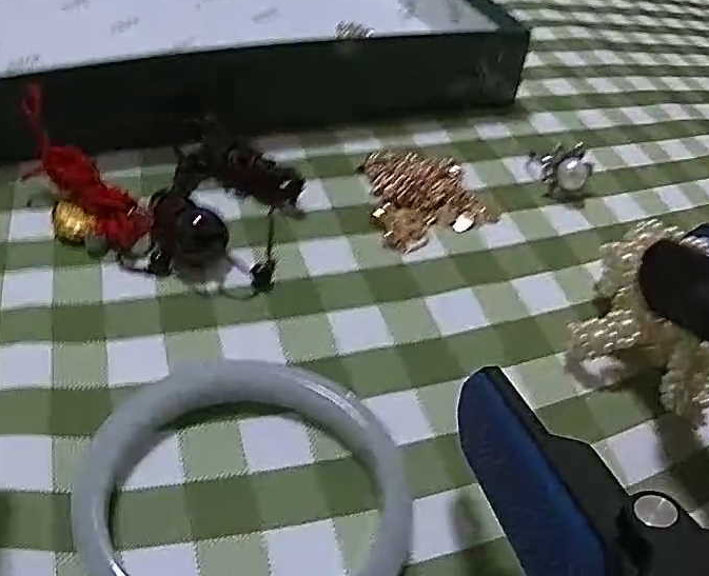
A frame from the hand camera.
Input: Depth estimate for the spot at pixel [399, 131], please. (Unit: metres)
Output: Somewhere near 0.243m.
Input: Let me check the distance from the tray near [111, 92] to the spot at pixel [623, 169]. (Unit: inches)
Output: Estimated: 7.7in.
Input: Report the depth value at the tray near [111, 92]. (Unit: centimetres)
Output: Estimated at 19.5cm.
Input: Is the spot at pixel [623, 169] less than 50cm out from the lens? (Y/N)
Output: Y
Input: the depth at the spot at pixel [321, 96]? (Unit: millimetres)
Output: About 228mm from the camera.
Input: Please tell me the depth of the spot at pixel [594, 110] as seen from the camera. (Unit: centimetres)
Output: Close to 27.8cm.
